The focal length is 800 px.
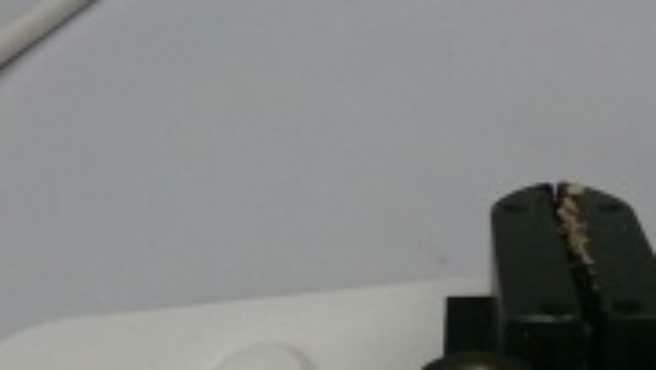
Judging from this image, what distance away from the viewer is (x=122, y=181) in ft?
0.635

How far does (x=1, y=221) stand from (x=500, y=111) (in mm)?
114

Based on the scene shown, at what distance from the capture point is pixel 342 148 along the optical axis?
188 millimetres

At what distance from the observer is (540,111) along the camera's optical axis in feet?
0.603

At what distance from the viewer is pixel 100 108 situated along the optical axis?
0.705ft

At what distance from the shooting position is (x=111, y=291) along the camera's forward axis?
0.560 ft

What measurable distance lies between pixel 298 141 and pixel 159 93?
0.142 ft

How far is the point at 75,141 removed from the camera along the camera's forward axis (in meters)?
0.207

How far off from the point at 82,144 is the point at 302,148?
0.054 m

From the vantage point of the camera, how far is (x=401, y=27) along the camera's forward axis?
217mm

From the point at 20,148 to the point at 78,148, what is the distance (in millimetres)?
15

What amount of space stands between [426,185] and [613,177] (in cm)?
4.1

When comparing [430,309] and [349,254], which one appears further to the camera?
[349,254]

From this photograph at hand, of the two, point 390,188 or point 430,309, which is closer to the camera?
point 430,309

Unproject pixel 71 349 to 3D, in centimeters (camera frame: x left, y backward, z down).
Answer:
(3.6, -12.2, 2.4)

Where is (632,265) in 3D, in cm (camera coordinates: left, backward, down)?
(-3.1, -7.6, 0.8)

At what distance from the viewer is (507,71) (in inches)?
7.74

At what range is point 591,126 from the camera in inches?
6.98

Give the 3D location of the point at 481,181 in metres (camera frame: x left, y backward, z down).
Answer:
(-0.034, -0.172, -0.001)
